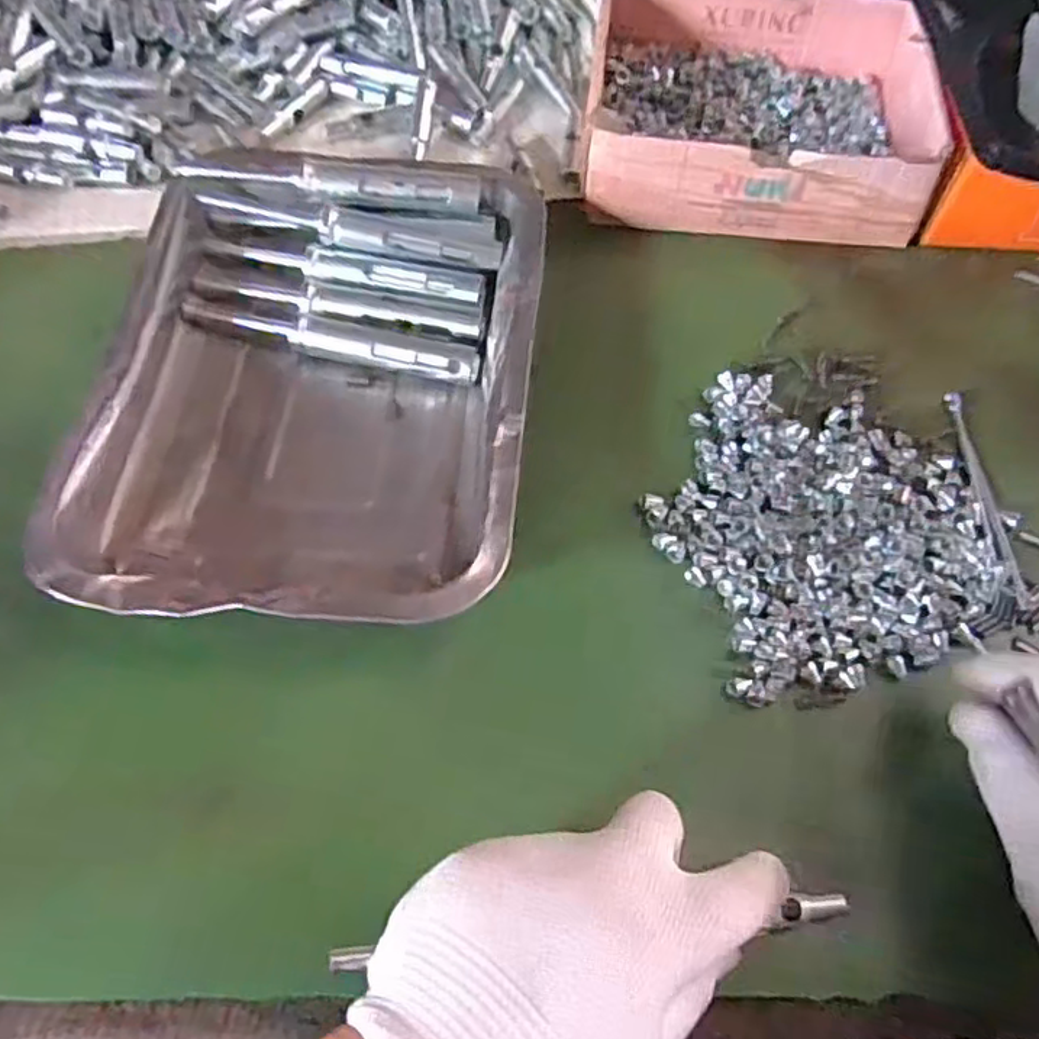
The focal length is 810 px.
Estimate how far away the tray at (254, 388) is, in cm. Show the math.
Endpoints: (40, 488), (519, 488)
Actual span ≈ 21.1 cm
Span in pixels = 519 - 40 = 479 px
Depth = focal length × actual span / span in pixels = 810 × 21.1 / 479 = 35.7 cm
